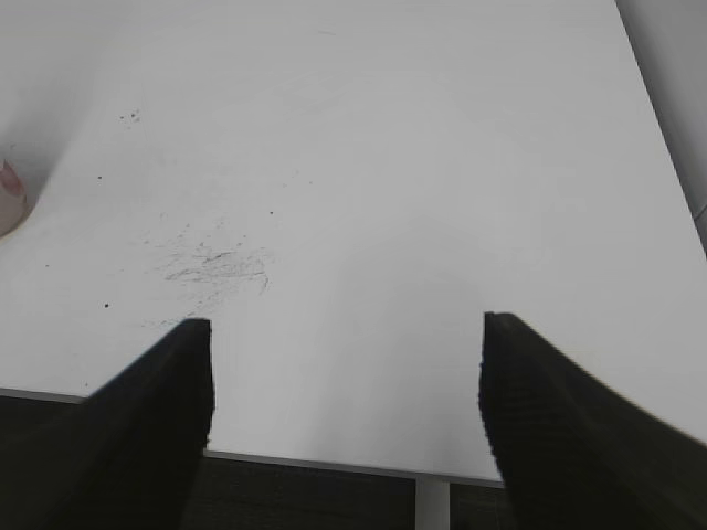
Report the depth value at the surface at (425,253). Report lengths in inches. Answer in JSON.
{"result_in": 16.5}
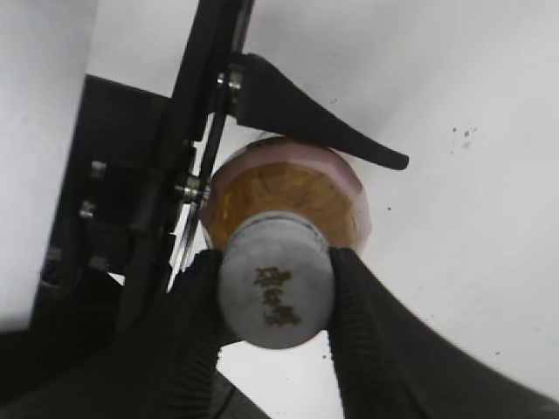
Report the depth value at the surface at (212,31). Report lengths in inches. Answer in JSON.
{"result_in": 5.6}
